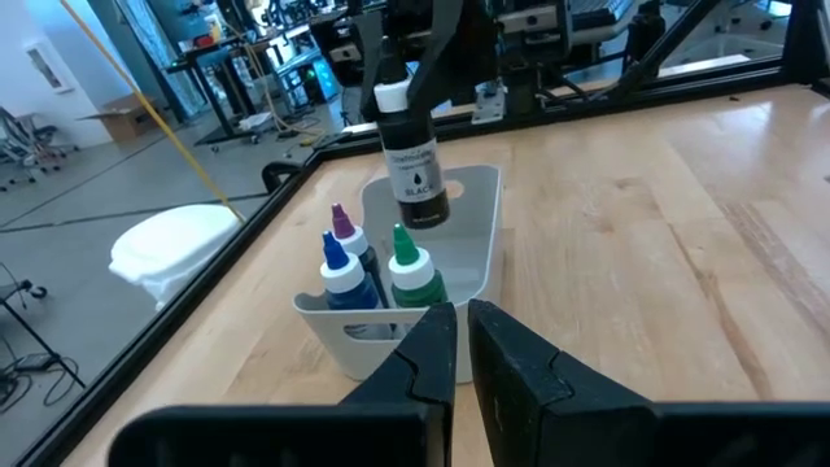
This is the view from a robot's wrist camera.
- Along the gripper's forward direction, how far do the fingertips have left to the black-labelled food coloring bottle near (413,169)? Round it. Say it as you would aloud.
- Seventeen centimetres.
- Are you pointing at the black-labelled food coloring bottle near (413,169) closely enough that the miss is under 3 centimetres? Return a boolean.
- True
